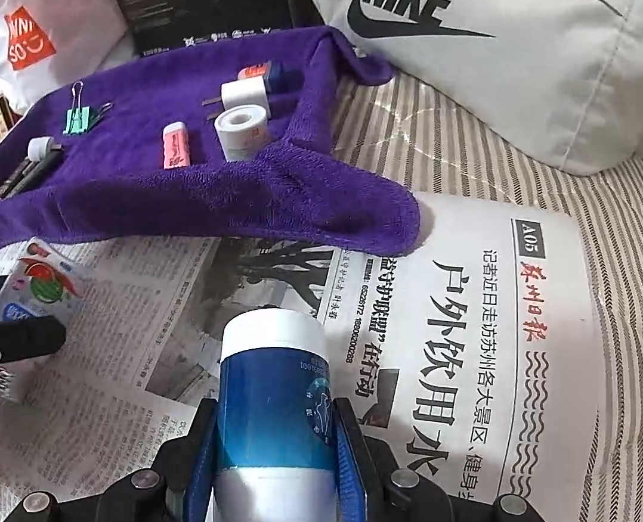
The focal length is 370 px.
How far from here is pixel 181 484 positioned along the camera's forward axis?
65 millimetres

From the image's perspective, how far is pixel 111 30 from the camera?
1.121ft

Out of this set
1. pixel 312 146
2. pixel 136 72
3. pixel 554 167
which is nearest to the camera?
pixel 312 146

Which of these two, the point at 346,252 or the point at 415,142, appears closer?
the point at 346,252

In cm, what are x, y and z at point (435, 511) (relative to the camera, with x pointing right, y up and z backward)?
(2.6, -5.0, -6.0)

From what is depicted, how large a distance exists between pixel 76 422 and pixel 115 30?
459mm

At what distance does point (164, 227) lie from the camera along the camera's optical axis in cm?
17.5

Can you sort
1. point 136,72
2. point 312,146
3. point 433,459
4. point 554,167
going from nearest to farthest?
point 433,459 < point 312,146 < point 554,167 < point 136,72

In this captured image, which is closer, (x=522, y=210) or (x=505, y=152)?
(x=522, y=210)

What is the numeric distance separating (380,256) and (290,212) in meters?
0.042

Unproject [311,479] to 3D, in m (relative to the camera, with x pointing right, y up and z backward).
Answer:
(-0.001, -0.053, -0.078)

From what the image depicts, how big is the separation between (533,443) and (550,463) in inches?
0.42

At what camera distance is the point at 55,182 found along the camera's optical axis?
0.766ft

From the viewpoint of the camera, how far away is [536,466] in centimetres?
9.8

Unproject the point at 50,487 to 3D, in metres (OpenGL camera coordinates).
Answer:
(-0.110, -0.090, -0.098)

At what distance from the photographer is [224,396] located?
0.093 m

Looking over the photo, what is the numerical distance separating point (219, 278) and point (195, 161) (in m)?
0.094

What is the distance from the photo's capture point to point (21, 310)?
0.125 m

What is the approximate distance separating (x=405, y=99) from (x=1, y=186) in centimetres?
35.4

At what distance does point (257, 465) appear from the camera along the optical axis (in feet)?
0.254

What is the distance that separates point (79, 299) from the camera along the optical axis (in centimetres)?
15.9

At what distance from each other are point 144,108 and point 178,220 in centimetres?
18.5

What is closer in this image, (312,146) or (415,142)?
(312,146)
